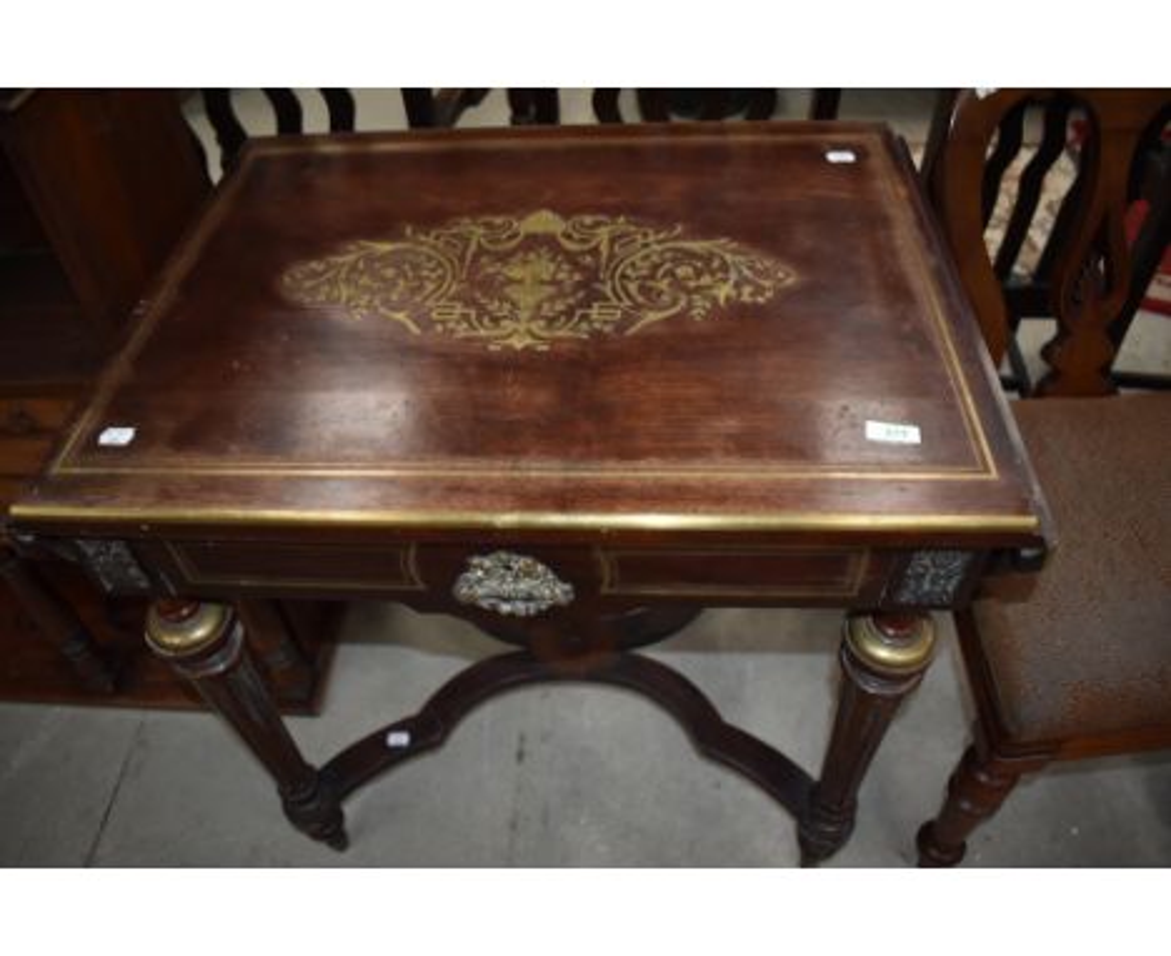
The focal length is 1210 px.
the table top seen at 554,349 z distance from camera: 76.5 centimetres
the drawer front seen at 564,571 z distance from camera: 71.4 centimetres
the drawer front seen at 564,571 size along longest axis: 49.4 centimetres
